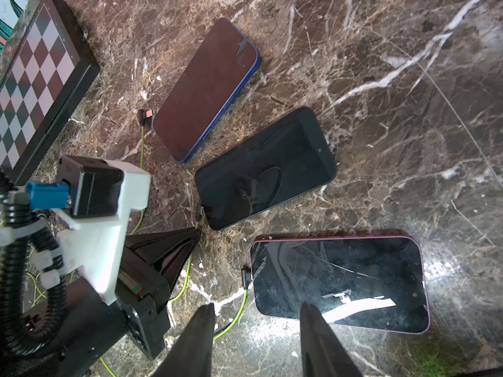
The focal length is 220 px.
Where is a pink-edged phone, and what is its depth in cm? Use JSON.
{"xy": [351, 274], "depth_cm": 18.9}
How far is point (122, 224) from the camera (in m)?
0.15
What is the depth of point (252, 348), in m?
0.23
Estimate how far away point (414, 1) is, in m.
0.17
